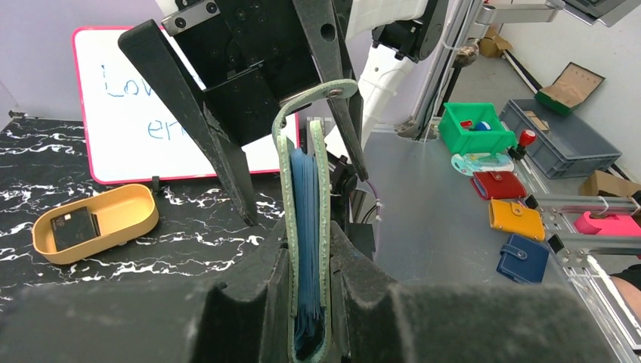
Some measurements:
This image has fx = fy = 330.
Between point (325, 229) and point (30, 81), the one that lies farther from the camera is point (30, 81).
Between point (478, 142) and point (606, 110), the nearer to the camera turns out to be point (478, 142).
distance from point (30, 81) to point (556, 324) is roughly 1.052 meters
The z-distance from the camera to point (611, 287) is 0.611 meters.
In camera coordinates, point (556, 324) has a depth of 0.031 meters.
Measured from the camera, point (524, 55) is 2.949 meters away.
